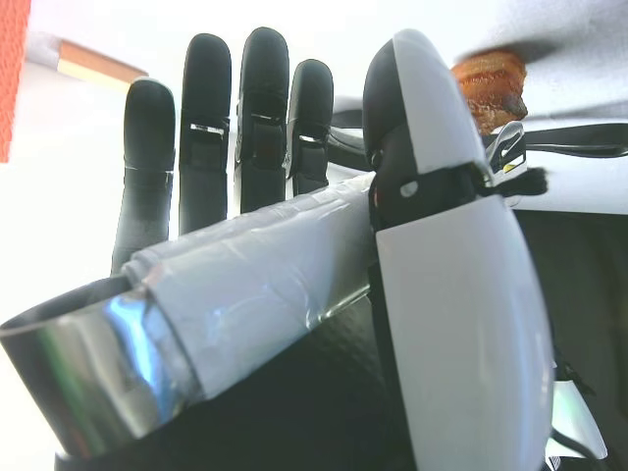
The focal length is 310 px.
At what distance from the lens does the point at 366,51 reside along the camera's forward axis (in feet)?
0.641

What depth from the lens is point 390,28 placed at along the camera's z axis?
0.170m

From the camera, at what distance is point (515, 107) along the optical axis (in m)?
0.172

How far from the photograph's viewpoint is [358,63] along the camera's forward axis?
0.692ft

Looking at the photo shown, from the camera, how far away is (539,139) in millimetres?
226

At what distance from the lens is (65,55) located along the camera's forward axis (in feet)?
0.744
